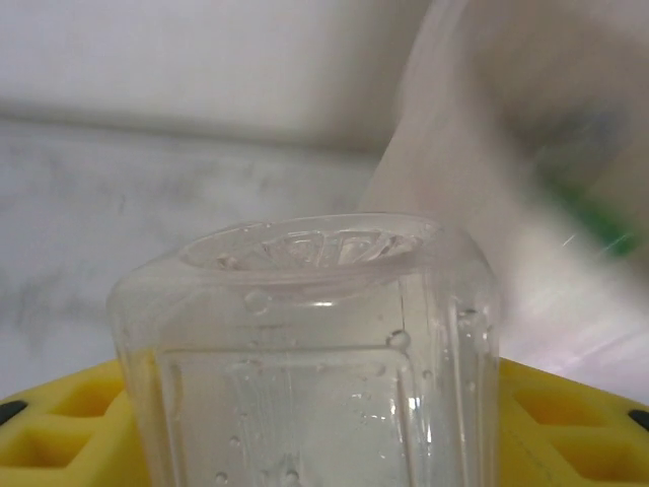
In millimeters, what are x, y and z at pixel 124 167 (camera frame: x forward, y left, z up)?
(450, 227, 84)

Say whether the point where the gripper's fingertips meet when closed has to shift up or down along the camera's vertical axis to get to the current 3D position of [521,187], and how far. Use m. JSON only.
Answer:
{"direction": "up", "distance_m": 0.051}

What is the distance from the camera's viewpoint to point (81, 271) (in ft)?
1.268

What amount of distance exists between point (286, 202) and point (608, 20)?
34.1 centimetres

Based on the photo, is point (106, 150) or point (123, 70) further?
point (106, 150)

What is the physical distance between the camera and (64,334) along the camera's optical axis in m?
0.358

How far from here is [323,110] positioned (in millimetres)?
506

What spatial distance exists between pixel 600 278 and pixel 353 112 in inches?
16.36

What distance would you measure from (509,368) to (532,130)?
33.9 centimetres

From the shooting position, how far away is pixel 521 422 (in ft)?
0.199

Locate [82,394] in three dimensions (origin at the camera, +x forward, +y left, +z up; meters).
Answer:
(0.068, 0.042, -0.026)

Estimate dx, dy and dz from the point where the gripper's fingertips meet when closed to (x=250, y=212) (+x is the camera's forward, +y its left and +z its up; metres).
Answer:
(0.369, 0.085, 0.064)

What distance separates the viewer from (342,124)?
0.535 metres

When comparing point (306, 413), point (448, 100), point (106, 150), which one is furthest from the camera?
point (106, 150)

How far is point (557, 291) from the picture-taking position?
0.150 metres

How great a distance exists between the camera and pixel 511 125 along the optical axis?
0.370 m

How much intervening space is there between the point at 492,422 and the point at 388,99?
0.491 metres

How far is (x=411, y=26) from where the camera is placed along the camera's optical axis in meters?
0.409

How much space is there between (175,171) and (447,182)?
37.1cm

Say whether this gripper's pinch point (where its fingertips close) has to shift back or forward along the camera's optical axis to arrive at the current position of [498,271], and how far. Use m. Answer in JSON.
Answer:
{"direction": "forward", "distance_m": 0.066}

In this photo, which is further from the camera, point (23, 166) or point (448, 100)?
point (23, 166)

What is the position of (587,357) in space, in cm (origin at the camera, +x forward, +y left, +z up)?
(16.0, -10.8, -4.7)

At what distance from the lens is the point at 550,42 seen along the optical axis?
30.7 cm

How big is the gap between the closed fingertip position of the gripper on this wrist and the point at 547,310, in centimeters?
10.5

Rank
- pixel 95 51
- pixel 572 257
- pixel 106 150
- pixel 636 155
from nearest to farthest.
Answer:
pixel 572 257 < pixel 636 155 < pixel 95 51 < pixel 106 150

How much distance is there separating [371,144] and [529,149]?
0.268 m

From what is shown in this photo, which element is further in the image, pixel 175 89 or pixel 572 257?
pixel 175 89
